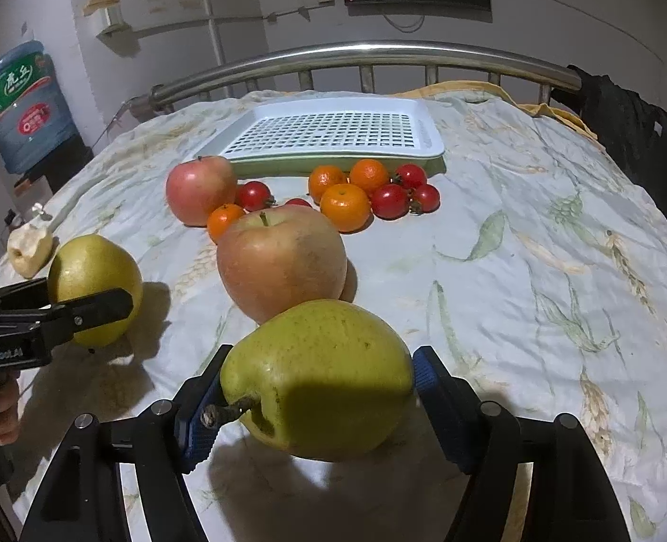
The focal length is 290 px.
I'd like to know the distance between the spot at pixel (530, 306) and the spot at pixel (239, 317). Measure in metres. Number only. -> 0.197
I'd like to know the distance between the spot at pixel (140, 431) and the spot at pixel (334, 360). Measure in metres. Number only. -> 0.061
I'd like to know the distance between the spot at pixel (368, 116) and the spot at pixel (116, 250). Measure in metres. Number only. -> 0.425
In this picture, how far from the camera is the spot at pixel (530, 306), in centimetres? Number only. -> 16.5
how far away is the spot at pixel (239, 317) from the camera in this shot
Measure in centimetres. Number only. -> 18.6
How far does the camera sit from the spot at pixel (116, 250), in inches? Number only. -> 5.8
